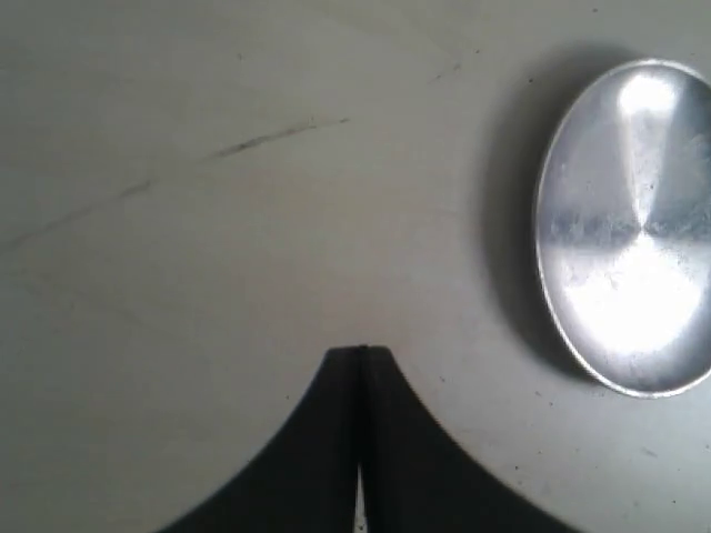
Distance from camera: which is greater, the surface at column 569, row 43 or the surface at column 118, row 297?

surface at column 569, row 43

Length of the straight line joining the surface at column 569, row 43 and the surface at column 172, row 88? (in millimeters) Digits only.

217

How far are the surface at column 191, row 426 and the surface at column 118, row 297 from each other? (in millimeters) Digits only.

60

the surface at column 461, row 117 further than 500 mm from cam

no

